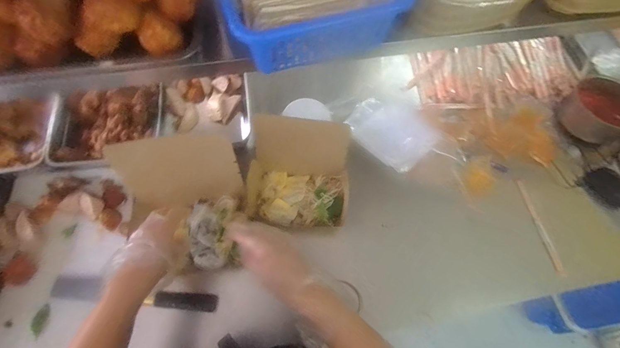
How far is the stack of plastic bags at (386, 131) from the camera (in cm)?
70.5
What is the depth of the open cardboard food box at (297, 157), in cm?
60.9
